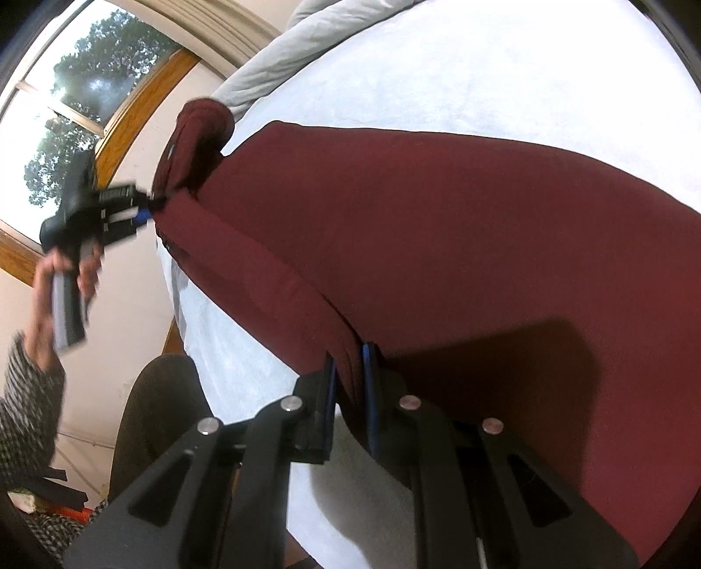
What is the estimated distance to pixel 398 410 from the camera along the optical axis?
0.250ft

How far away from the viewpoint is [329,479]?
11.9cm

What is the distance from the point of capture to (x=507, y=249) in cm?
11.5

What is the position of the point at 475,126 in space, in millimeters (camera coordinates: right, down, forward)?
(86, -114, 149)

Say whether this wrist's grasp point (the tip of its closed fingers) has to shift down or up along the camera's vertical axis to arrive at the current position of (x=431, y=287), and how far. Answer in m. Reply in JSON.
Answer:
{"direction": "up", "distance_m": 0.037}

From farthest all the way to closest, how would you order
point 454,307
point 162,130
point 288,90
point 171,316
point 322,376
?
point 171,316 > point 162,130 > point 288,90 > point 454,307 > point 322,376

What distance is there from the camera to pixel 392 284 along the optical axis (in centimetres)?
13.7

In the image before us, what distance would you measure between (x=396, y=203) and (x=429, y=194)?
0.020m

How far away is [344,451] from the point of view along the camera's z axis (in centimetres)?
12.2

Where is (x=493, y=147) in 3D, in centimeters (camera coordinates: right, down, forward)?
(8.5, -8.6, 13.1)

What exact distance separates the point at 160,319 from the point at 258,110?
1.230 metres

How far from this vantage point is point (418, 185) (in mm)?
146

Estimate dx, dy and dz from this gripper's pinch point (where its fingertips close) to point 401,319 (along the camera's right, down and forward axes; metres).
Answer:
(0.023, -0.022, 0.000)

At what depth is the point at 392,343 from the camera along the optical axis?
126mm

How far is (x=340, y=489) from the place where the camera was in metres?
0.113

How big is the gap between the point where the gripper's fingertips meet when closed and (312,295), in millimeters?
46

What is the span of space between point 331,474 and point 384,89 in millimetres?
349

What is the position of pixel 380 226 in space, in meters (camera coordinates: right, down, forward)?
(0.016, -0.035, 0.149)

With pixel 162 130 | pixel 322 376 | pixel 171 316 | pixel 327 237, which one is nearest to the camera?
pixel 322 376

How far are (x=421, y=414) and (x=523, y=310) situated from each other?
0.072 metres

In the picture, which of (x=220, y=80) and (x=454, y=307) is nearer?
(x=454, y=307)

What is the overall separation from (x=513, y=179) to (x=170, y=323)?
1.593 m

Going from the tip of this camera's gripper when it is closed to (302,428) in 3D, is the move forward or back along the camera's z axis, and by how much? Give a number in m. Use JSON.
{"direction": "back", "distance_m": 0.056}

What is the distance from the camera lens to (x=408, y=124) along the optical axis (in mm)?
191

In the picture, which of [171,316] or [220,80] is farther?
[171,316]

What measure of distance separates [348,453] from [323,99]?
41.5cm

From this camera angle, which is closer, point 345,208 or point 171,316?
point 345,208
